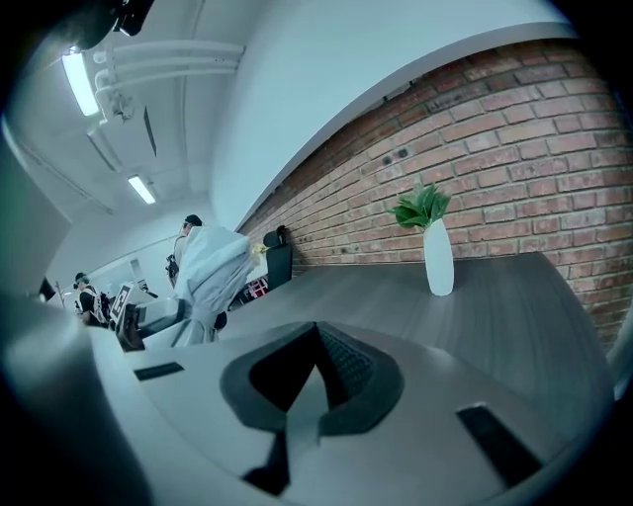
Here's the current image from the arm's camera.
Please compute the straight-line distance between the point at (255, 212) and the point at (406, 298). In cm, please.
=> 174 centimetres
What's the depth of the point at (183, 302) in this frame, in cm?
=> 12 centimetres
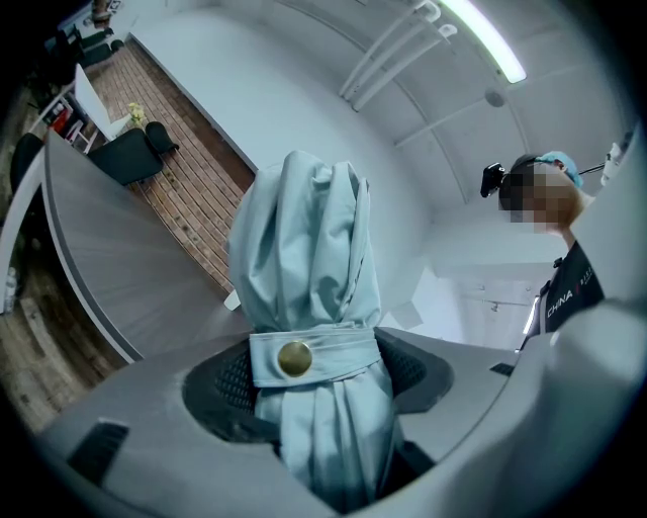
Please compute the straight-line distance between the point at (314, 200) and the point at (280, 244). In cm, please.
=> 4 centimetres
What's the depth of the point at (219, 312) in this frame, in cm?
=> 56 centimetres
